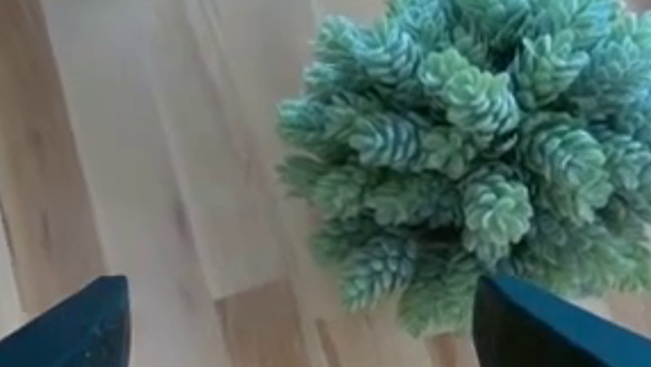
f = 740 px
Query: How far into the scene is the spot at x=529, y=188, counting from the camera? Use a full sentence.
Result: The z-distance from the camera to the spot at x=529, y=188 is 245 millimetres.
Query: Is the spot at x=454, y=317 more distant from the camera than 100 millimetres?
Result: Yes.
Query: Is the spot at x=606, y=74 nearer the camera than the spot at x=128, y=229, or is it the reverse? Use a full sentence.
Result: From the camera's viewpoint, the closer of the spot at x=606, y=74 and the spot at x=128, y=229 is the spot at x=606, y=74.
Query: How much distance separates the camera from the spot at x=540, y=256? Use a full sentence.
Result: The range from the camera to the spot at x=540, y=256 is 261 millimetres.
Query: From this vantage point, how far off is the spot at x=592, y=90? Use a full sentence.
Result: The range from the camera to the spot at x=592, y=90 is 241 millimetres.
